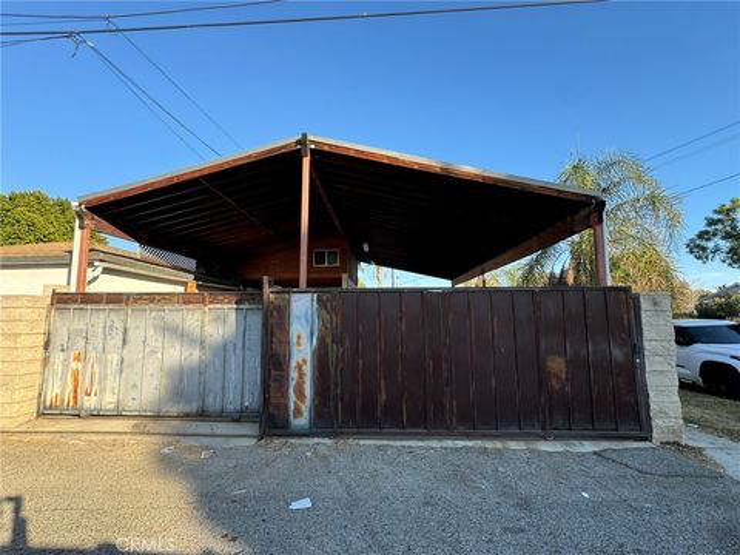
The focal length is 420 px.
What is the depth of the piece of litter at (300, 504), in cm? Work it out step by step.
Edges: (288, 506), (312, 502)
Actual size ~ 19.4 cm
Size in pixels = sqrt((312 - 288)**2 + (506 - 502)**2) = 24 px
Depth = focal length * actual size / size in pixels = 420 * 19.4 / 24 = 339.5 cm
